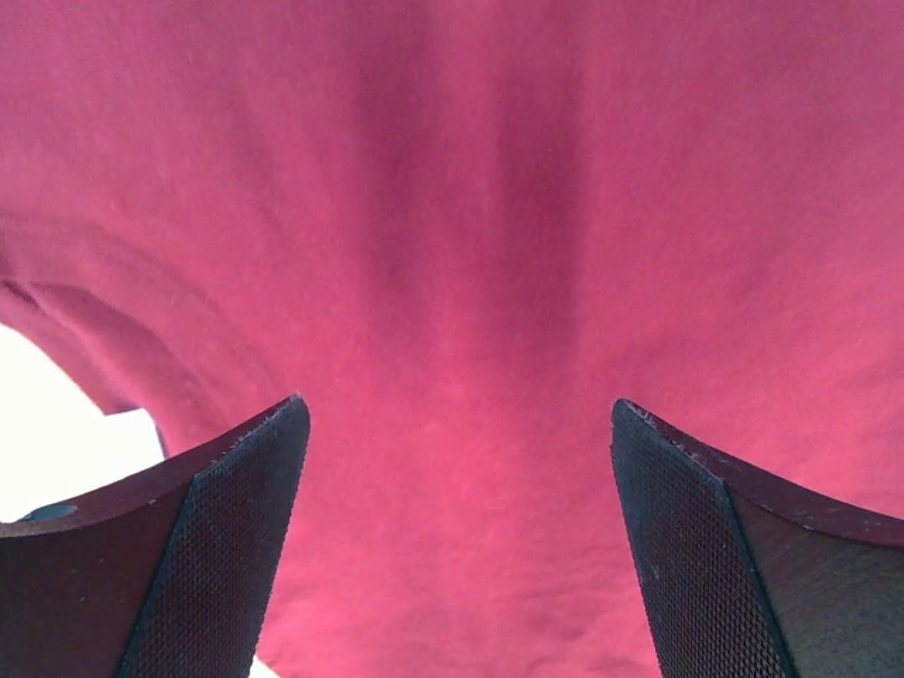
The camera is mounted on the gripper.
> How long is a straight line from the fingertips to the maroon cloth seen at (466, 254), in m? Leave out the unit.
0.067
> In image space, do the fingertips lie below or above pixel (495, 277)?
below
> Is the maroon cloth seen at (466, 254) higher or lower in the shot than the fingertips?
higher
